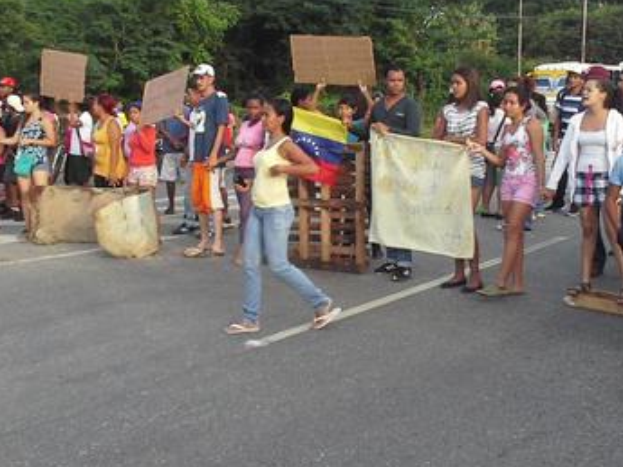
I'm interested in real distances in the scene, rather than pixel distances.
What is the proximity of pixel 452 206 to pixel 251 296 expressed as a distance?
2.27m

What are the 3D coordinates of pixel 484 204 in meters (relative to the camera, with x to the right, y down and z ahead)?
(1.69, -0.28, 8.96)

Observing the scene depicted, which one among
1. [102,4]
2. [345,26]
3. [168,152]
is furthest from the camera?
[345,26]

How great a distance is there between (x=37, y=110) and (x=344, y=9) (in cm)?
2954

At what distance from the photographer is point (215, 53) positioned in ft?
126

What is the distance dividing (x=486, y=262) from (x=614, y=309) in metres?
2.38

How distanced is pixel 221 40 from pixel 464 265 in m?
28.5

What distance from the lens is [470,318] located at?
6.82 metres

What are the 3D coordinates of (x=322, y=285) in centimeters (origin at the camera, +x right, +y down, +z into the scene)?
(9, 46, 807)

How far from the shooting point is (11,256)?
374 inches

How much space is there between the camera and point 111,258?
942cm

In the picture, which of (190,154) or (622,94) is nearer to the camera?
(622,94)

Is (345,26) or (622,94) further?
(345,26)

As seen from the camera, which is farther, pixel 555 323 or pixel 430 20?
pixel 430 20

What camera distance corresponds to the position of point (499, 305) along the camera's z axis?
285 inches

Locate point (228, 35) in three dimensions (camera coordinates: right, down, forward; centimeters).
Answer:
(-363, -869, 4009)

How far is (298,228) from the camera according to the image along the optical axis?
890 centimetres

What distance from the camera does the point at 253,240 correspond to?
6284 millimetres

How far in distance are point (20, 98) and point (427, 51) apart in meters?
33.6

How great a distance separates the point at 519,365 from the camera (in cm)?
561

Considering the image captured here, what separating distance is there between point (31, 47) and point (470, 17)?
28.9 m

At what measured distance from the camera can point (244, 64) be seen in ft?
134

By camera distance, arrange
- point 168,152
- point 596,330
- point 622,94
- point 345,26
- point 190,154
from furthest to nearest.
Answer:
point 345,26 → point 168,152 → point 190,154 → point 622,94 → point 596,330
